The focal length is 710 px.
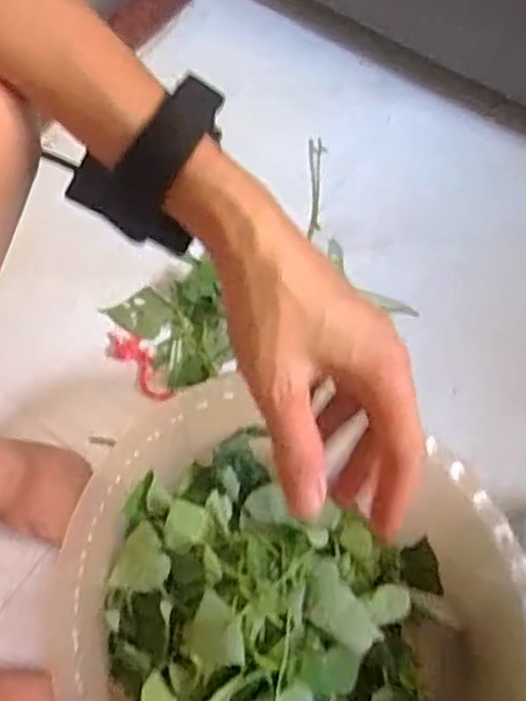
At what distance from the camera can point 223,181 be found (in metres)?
0.29

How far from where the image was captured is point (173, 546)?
597 mm

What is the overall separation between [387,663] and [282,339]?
401 millimetres

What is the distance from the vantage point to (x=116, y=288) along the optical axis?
0.72 metres

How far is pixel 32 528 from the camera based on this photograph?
1.955ft

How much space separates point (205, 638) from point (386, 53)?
64.9cm

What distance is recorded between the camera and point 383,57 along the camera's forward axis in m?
0.84

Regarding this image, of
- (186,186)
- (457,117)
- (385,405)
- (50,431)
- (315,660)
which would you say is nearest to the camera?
(186,186)

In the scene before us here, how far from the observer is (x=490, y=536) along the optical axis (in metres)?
0.60

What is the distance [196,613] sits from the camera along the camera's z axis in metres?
0.57

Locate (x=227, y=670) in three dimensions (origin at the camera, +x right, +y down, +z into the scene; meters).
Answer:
(-0.031, 0.207, 0.560)

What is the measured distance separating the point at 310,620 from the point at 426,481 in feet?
0.44

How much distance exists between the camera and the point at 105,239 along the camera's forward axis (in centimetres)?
72.6

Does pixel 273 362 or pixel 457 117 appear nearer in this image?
pixel 273 362

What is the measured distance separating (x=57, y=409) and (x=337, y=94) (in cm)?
51.9

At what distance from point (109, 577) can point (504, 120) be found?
2.134 ft

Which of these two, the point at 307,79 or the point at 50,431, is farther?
the point at 307,79

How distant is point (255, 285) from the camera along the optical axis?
297 millimetres

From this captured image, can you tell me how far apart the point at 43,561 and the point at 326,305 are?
425 millimetres

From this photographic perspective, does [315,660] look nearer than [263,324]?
No

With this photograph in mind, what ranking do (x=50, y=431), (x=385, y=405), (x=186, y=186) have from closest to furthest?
(x=186, y=186), (x=385, y=405), (x=50, y=431)

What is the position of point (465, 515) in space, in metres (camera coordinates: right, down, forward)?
(0.143, 0.110, 0.610)

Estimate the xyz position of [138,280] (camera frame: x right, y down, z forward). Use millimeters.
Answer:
(-127, -73, 722)
